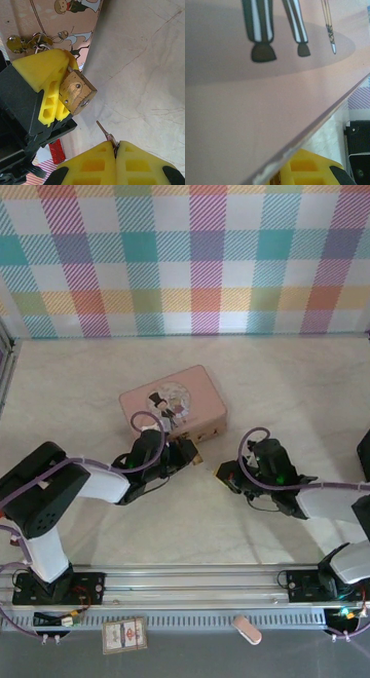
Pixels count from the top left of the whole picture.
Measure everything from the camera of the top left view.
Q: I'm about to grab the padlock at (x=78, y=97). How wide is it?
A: Around 0.03 m.
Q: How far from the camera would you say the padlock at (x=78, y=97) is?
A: Around 0.12 m.
